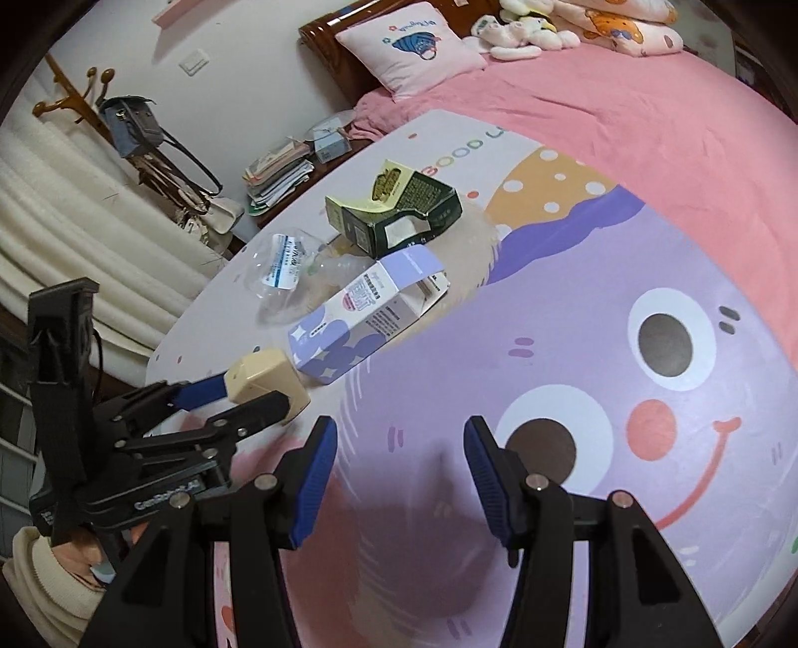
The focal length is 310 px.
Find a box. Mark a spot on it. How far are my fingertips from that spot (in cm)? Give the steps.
Where the fingertips would meet: at (402, 427), depth ≈ 12.9 cm
Box: at (403, 284), depth ≈ 18.0 cm
Forward = object depth − fingertip depth = 18.0 − 12.9 = 5.1 cm
Right of the fingertips ≈ 0.1 cm
Down from the fingertips ≈ -7.1 cm
Total distance = √(forward² + right² + down²) = √(5.1² + 0.1² + (-7.1)²) = 8.7 cm
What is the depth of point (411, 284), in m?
0.180
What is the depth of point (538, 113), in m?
0.440
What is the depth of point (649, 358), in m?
0.129
